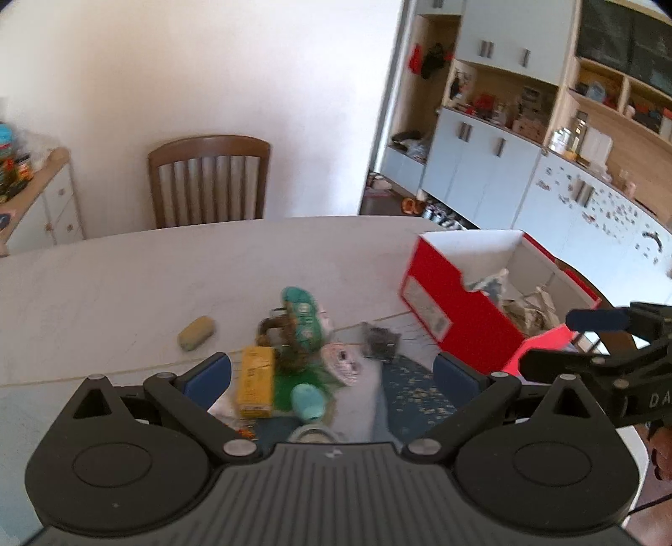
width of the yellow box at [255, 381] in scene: 34 mm
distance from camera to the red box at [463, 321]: 375 mm
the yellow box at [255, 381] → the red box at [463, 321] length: 254 mm
